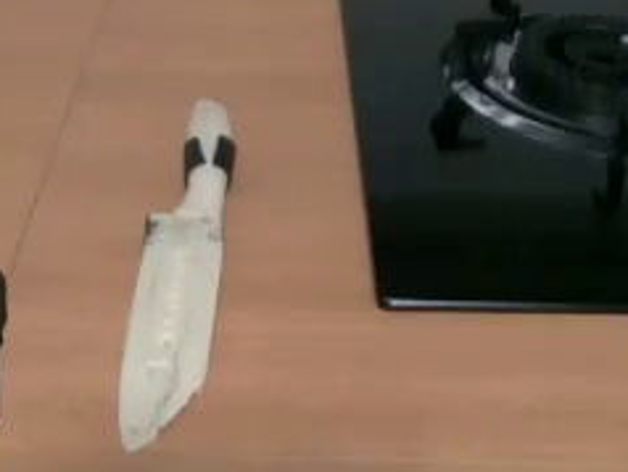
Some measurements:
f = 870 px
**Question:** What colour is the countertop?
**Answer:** Light brown

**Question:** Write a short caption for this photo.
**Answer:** A kitchen tool lies on a wooden-looking countertop beside a cooking appliance.

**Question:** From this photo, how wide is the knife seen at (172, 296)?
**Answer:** 41mm

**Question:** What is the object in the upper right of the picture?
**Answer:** A gas stove

